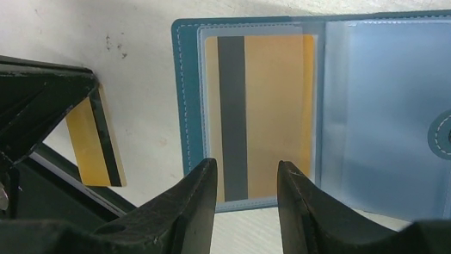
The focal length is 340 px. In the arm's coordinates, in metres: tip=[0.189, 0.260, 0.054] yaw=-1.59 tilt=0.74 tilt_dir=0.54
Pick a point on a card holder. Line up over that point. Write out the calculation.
Card holder: at (342, 96)
Where the gripper would land: (267, 151)
Offset right in the image ≈ 0.031 m
Offset up in the image ≈ 0.028 m
Image right, in the arm's axes = (cos(yaw), sin(yaw)) = (cos(-1.59), sin(-1.59)) = (-0.019, -1.000)
Image up, in the arm's axes = (-sin(yaw), cos(yaw)) = (1.000, -0.019)
Move = offset right × image right + offset up × image up = 0.031 × (-0.019, -1.000) + 0.028 × (1.000, -0.019) = (0.027, -0.032) m
Target = tip + move = (0.189, 0.260) + (0.027, -0.032) = (0.216, 0.228) m
Length of the move = √(0.027² + (-0.032)²) = 0.042 m
Lined up already (within 0.02 m)? 0.042 ≥ 0.02, so no
